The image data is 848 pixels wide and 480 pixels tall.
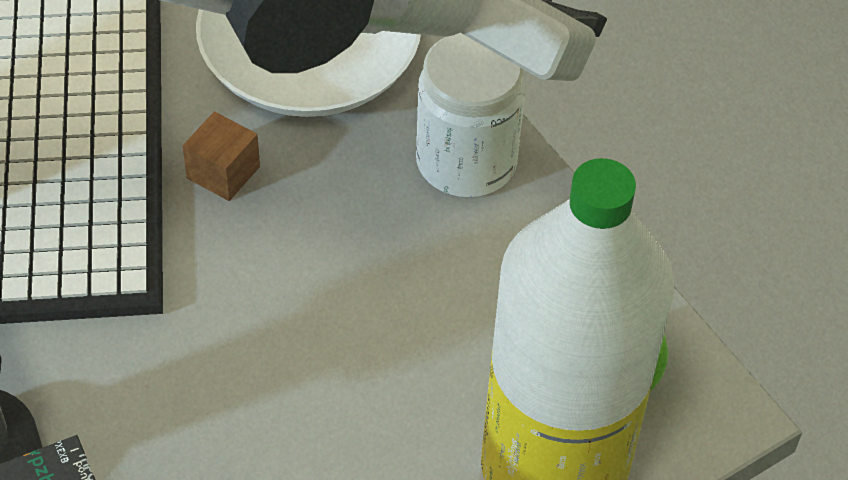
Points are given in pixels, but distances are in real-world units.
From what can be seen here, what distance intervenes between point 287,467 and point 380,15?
0.372 metres

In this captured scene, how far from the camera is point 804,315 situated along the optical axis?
2.149m

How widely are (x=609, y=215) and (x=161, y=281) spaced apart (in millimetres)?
418

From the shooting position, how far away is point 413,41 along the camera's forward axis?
1.249m

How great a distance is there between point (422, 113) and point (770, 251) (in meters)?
1.125

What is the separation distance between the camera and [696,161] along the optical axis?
2.285 metres

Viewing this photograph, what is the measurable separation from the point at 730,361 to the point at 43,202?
1.527 feet

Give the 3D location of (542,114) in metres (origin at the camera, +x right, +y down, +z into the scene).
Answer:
(0.156, -0.165, 2.325)

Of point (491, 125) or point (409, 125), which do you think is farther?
point (409, 125)

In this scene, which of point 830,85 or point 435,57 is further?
point 830,85

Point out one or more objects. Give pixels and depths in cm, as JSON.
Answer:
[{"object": "block", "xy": [221, 156], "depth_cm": 118.5}, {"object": "bottle", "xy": [576, 336], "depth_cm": 86.7}]

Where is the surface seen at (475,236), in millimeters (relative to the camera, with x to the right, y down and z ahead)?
(35, -2, 1197)

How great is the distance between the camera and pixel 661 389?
1130 mm

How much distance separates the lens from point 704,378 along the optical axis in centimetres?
113.5

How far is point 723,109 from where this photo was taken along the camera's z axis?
2.338 meters

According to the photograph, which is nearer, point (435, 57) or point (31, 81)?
point (435, 57)

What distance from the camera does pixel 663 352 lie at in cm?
109.4

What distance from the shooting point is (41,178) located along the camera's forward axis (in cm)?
119.5
